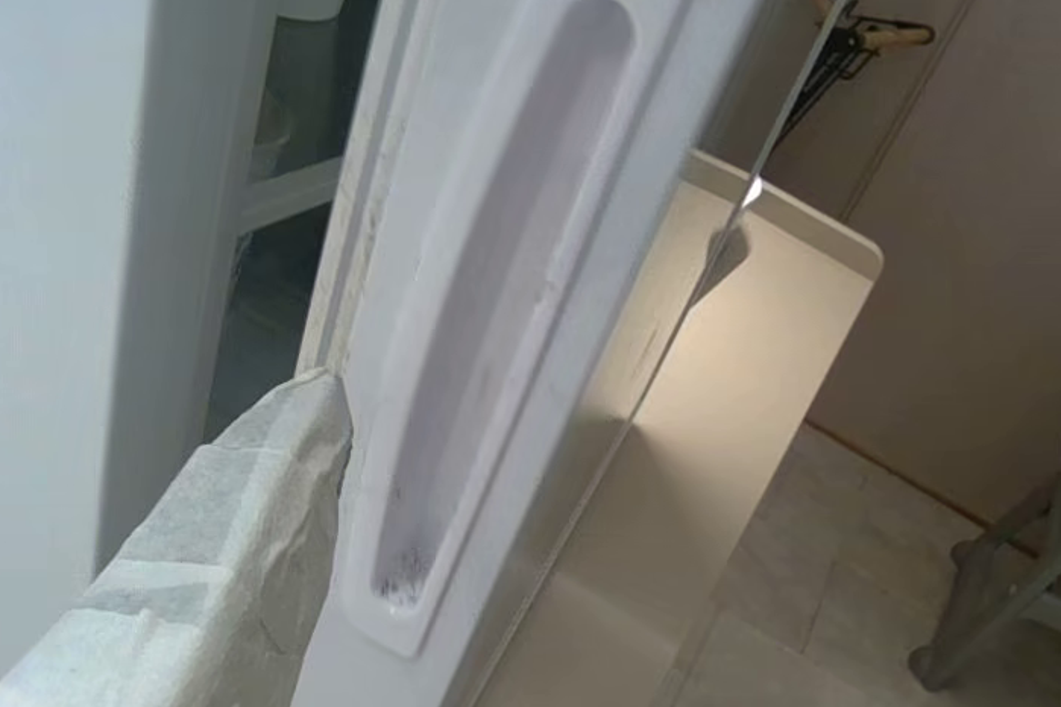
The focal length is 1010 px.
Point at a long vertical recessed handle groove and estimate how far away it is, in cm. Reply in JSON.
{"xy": [600, 11], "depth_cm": 13.6}
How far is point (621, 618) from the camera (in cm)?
49.5
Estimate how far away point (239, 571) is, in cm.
9.6
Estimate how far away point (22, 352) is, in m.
0.20
